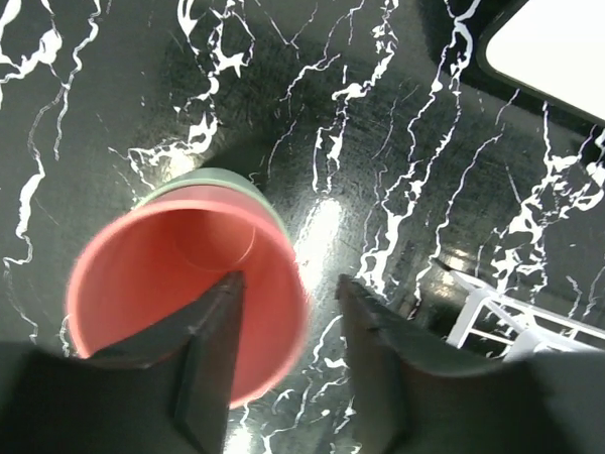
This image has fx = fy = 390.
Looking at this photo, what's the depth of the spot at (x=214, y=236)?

24.3 centimetres

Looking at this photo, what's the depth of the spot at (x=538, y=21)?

20.6 centimetres

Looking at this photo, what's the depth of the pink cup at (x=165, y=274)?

20.8 centimetres

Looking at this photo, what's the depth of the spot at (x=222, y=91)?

25.7 centimetres

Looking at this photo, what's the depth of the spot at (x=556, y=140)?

28.2 centimetres

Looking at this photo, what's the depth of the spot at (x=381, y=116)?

26.8 centimetres

